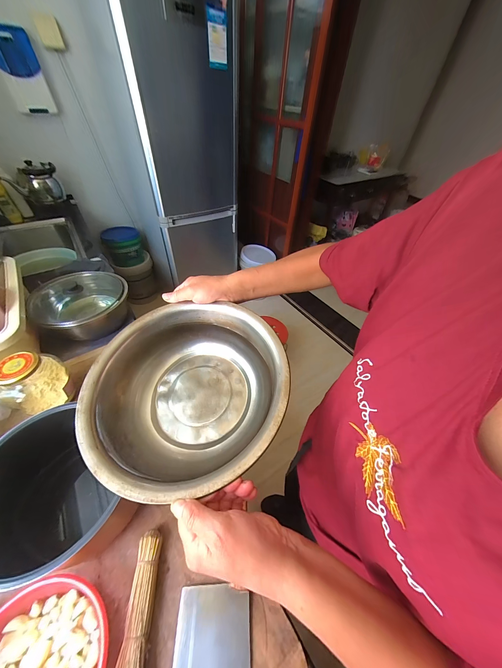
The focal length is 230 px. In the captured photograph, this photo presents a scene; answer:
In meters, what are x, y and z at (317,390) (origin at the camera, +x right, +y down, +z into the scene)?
(0.481, 0.410, 1.644)

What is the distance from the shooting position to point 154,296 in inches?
75.24

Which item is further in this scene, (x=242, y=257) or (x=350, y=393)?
(x=242, y=257)

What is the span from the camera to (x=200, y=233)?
5.059 feet

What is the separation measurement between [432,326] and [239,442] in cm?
27.4

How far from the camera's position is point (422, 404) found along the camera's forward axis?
0.190 metres

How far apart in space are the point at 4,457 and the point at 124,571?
349 millimetres

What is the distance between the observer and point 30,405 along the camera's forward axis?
0.529m

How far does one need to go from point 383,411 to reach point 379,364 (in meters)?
0.045

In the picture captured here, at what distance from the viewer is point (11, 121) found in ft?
4.018

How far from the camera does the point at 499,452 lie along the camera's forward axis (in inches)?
5.89

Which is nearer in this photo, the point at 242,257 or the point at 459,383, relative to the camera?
the point at 459,383

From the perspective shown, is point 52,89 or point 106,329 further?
point 52,89

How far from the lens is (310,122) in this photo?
1465 mm

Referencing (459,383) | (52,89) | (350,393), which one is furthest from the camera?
(52,89)

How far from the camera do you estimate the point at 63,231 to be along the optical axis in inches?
53.53

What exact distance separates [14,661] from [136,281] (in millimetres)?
1951

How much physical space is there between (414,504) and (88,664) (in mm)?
473

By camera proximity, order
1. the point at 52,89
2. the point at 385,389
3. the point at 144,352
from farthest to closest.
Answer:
the point at 52,89
the point at 144,352
the point at 385,389

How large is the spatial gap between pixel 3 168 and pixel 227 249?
1.322 metres

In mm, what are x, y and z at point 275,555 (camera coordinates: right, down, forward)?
(21, 191, 196)

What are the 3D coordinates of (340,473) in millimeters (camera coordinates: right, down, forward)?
(107, 166, 271)

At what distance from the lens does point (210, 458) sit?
0.319 metres
